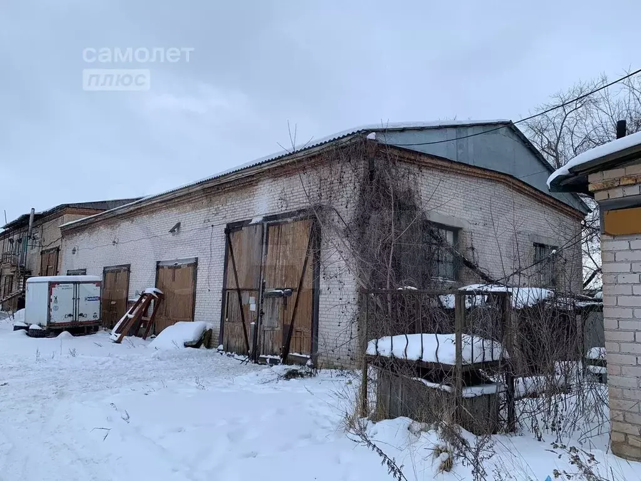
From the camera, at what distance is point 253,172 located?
430 inches

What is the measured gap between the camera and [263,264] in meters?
10.4

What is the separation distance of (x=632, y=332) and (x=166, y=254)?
12.6 m

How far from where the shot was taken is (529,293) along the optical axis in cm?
490

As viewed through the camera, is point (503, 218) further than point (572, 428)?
Yes

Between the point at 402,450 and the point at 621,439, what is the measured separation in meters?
1.73

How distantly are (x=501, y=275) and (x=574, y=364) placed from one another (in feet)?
22.4

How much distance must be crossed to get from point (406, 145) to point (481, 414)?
625 centimetres

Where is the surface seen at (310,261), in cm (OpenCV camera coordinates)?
(-19, 42, 923)

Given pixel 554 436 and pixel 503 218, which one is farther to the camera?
pixel 503 218

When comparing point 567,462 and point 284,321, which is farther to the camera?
point 284,321

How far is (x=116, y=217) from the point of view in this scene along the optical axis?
57.7 feet

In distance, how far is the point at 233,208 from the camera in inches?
461

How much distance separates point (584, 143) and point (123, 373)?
2172 centimetres

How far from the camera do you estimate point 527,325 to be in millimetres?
4762

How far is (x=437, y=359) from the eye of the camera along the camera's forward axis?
14.1 ft

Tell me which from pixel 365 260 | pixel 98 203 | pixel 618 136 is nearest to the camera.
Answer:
pixel 618 136

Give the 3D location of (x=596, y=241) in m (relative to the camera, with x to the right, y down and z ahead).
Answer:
(4.39, 0.01, 7.39)

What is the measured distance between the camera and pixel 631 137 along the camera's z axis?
3822 millimetres

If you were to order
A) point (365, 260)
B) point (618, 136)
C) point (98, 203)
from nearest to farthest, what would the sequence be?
point (618, 136) < point (365, 260) < point (98, 203)

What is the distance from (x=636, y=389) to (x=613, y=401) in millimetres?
200

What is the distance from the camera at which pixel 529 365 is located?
4.48 metres

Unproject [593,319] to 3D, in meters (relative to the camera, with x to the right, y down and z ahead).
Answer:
(3.02, 0.88, 5.13)
